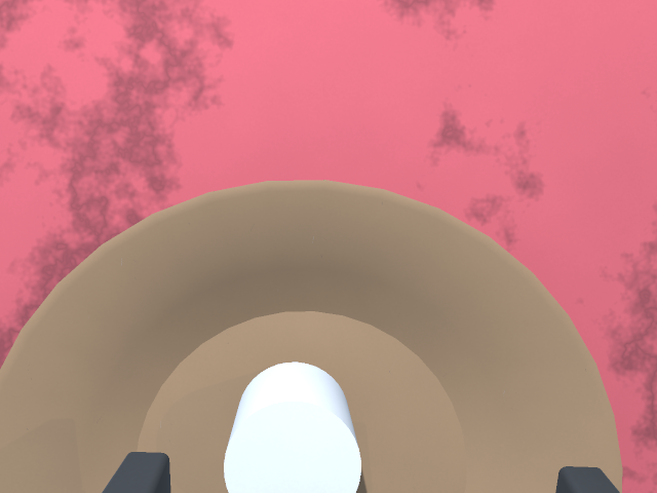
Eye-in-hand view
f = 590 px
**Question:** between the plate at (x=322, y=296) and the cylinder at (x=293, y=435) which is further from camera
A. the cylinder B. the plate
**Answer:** B.

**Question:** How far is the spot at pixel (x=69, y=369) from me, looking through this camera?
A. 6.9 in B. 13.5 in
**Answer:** A.

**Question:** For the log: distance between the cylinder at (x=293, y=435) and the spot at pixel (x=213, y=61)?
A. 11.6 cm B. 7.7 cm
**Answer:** A.

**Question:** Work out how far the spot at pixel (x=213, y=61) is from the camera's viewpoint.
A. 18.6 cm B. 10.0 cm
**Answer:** A.

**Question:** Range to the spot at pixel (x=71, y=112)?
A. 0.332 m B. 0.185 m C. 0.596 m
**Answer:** B.

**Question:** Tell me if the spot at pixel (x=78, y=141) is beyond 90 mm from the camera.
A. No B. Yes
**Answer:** B.

